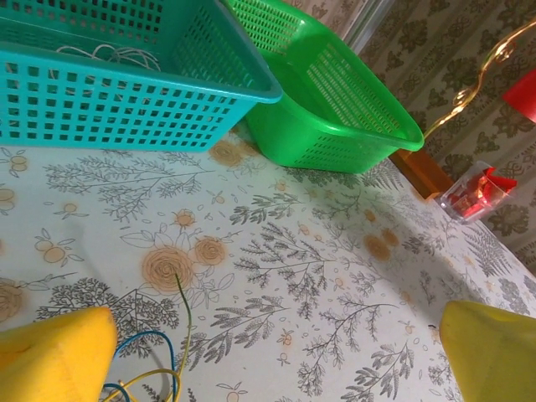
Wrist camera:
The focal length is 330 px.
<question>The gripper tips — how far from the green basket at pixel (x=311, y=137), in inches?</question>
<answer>11.4 inches</answer>
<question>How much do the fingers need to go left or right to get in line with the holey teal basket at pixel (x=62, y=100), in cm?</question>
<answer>left 15.1 centimeters</answer>
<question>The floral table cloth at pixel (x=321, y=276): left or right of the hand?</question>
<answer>right</answer>
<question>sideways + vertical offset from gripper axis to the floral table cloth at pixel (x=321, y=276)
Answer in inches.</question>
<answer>right 1.9 inches, down 5.5 inches</answer>
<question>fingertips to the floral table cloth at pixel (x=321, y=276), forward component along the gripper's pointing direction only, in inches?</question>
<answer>7.6 inches</answer>
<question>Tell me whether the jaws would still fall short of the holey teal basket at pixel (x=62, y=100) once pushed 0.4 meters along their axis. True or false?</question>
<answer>false</answer>
